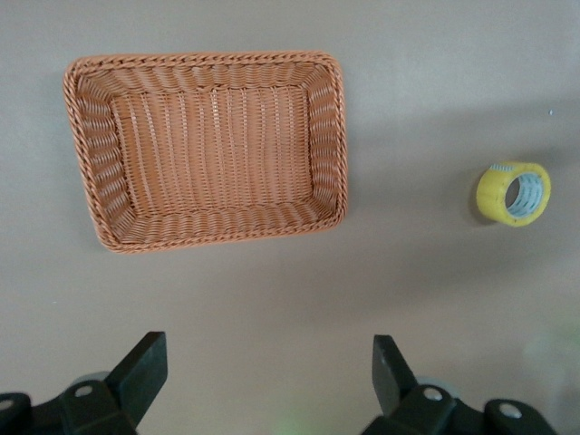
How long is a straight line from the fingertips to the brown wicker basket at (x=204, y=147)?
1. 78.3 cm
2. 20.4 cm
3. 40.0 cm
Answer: 3. 40.0 cm
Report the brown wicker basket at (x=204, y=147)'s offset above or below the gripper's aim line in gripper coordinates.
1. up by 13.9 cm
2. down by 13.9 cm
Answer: 1. up by 13.9 cm
